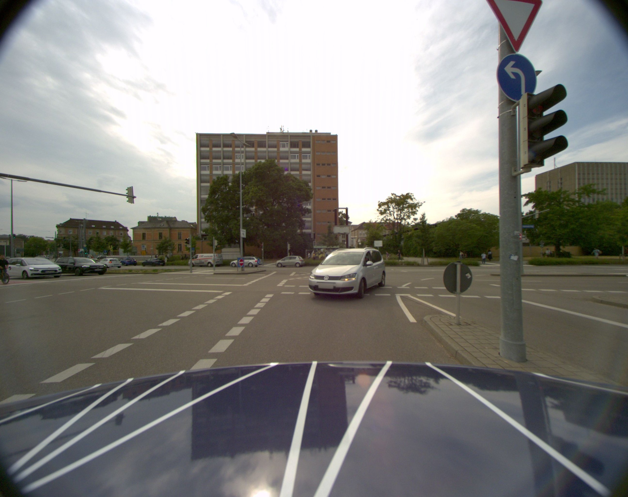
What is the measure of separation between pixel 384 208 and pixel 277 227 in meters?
34.9

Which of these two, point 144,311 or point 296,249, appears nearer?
point 144,311

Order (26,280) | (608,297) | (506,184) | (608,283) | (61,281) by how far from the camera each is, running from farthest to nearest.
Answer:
1. (26,280)
2. (61,281)
3. (608,283)
4. (608,297)
5. (506,184)

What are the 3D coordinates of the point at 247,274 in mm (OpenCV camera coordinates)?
(-5591, 1905, 18111)

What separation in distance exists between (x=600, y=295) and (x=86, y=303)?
18467 mm

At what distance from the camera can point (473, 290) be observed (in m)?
4.05

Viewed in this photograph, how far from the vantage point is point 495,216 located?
30.6m

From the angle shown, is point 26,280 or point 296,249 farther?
point 296,249

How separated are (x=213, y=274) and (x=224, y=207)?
80.1 feet

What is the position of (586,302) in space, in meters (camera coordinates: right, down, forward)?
(8.16, 1.56, 6.64)

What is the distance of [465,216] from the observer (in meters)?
34.0

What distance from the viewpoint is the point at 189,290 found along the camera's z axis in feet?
32.9

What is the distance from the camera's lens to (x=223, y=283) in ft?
41.2

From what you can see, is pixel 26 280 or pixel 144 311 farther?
pixel 26 280

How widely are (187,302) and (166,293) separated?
2845 millimetres

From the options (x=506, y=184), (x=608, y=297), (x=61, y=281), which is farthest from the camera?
(x=61, y=281)

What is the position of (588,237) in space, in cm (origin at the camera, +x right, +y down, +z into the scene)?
(3838, -181, 3093)

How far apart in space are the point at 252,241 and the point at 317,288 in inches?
1362

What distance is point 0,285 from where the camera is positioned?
42.9 ft

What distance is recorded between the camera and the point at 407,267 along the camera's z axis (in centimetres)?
2597

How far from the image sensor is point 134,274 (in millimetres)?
20598

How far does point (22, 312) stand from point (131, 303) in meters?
2.88

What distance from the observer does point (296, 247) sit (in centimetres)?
4816
